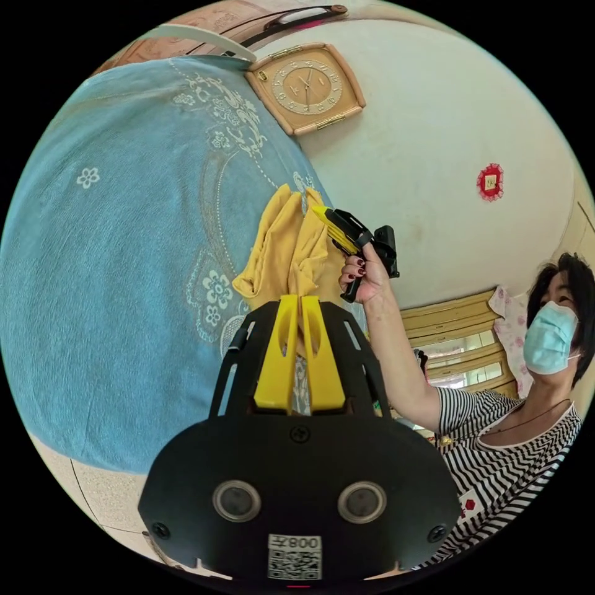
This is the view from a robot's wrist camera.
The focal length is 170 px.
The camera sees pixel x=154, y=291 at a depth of 5 inches.
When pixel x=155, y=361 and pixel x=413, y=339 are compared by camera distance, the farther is pixel x=413, y=339.
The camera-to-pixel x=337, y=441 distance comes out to 2 inches.
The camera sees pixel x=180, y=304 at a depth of 6 inches.
